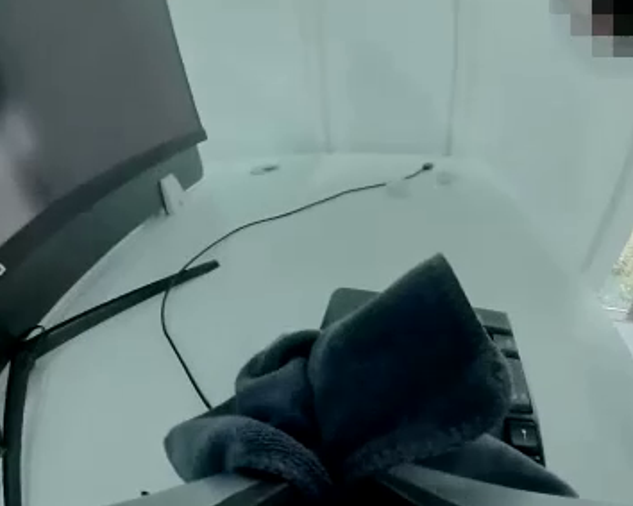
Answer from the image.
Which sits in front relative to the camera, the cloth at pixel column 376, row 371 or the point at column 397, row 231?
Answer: Looks like the cloth at pixel column 376, row 371.
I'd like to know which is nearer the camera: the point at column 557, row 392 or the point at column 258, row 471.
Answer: Going with the point at column 258, row 471.
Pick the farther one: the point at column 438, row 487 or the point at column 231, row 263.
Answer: My answer is the point at column 231, row 263.
